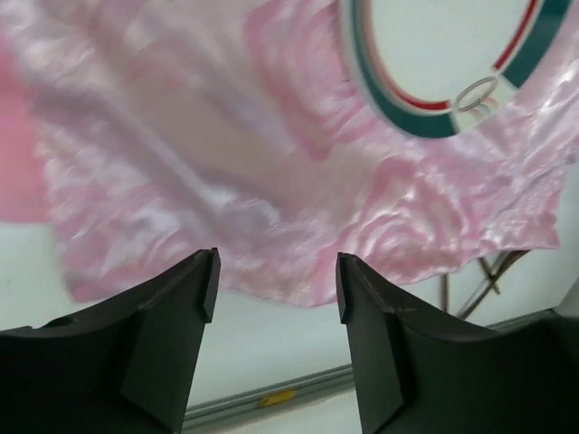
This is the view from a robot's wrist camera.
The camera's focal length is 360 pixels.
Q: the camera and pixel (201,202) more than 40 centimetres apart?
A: No.
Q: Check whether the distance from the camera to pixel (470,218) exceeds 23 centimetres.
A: Yes.
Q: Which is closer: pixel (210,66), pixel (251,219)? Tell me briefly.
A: Pixel (210,66) is in front.
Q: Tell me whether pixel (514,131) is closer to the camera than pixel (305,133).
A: No.
